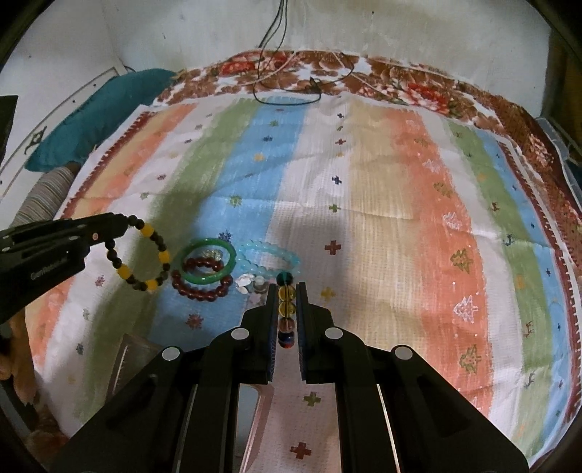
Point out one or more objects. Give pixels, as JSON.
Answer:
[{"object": "multicolour bead bracelet", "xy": [286, 309]}, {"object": "green bangle", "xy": [207, 265]}, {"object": "light blue bead bracelet", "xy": [269, 257]}, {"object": "dark red bead bracelet", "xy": [202, 287]}]

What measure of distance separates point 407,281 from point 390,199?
125 millimetres

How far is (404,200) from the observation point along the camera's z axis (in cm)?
29.6

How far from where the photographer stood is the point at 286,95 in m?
0.526

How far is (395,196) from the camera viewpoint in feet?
0.988

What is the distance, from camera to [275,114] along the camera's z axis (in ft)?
1.506

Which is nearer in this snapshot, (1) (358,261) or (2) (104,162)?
(1) (358,261)

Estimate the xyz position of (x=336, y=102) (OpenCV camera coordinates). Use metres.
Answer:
(0.114, -0.335, 0.476)

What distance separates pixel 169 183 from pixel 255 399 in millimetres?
367

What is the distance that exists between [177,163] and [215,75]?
534 mm

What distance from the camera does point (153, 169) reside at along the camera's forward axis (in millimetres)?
386

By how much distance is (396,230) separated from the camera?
0.882ft

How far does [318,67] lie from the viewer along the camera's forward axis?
0.600 metres

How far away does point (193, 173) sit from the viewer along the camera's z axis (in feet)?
1.190

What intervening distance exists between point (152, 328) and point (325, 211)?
26.6cm

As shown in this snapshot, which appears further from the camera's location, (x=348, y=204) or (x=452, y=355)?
(x=348, y=204)

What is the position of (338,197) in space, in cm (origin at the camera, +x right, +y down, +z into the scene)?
(6.6, -5.6, 30.3)

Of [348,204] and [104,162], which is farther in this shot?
[104,162]
